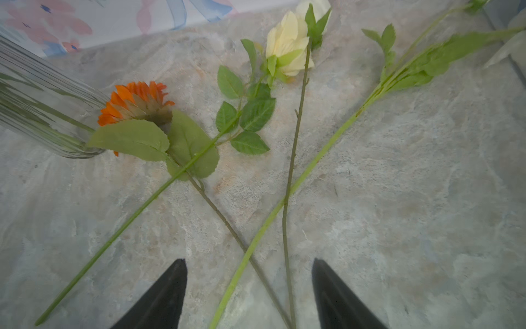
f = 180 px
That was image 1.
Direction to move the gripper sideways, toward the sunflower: left.
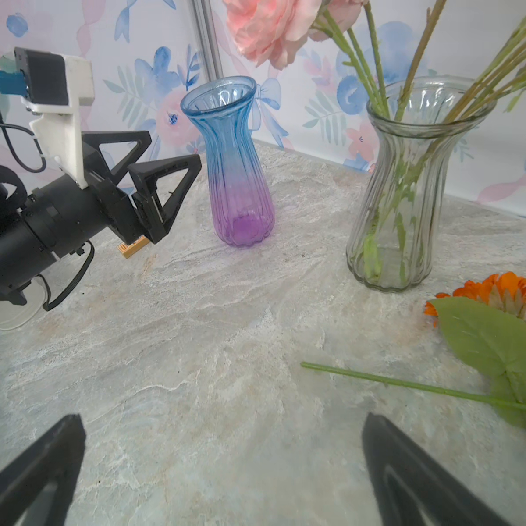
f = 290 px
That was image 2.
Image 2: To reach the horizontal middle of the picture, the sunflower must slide left.
